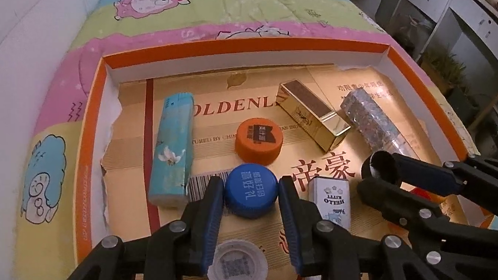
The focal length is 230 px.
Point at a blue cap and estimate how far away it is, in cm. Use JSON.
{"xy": [251, 189], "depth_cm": 11.8}
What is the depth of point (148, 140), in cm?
14.2
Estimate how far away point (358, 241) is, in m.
0.072
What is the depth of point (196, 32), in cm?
23.7
